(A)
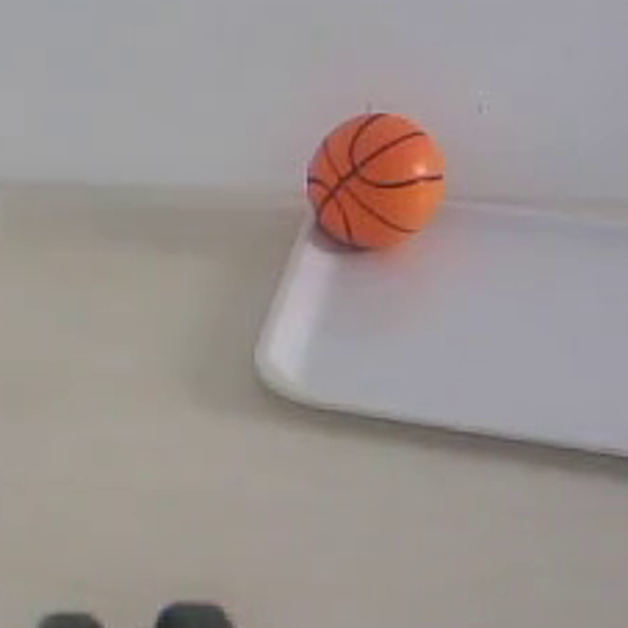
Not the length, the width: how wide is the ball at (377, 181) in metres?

0.059 meters

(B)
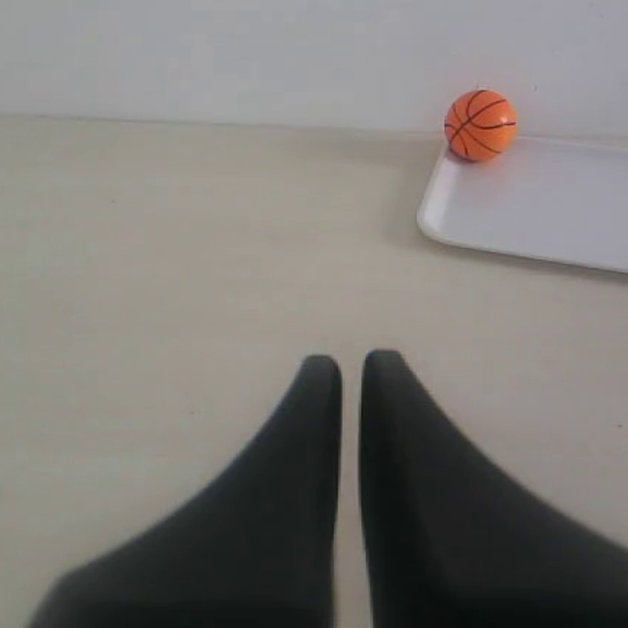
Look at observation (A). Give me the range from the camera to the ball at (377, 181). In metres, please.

0.596 meters

